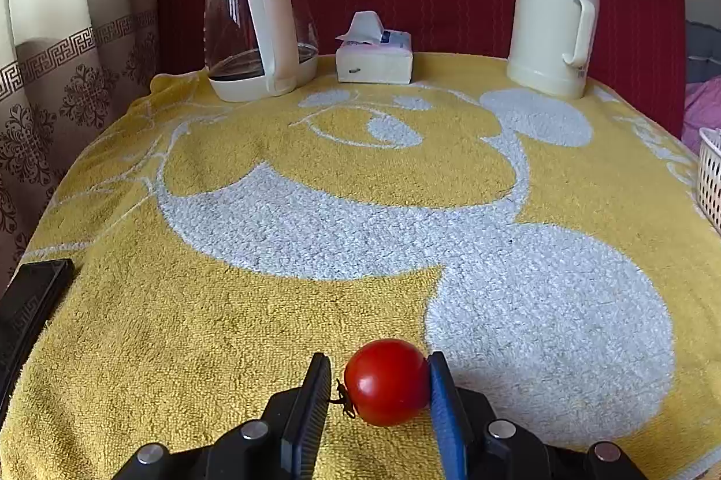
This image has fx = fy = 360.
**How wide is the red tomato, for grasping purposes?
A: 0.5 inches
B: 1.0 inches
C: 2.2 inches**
B

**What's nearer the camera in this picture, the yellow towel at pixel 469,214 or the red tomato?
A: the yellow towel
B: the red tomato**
B

